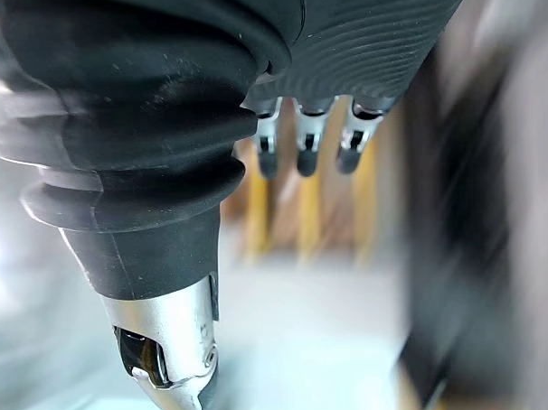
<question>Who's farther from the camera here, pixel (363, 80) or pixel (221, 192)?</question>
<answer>pixel (363, 80)</answer>
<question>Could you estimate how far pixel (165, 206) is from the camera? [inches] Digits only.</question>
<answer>2.5</answer>
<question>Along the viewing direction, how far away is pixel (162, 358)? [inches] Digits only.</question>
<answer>3.5</answer>
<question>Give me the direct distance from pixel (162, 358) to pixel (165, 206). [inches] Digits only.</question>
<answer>2.3</answer>
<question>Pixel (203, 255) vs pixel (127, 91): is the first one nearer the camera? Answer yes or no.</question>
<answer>no</answer>
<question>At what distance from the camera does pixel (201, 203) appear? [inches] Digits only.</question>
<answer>2.7</answer>
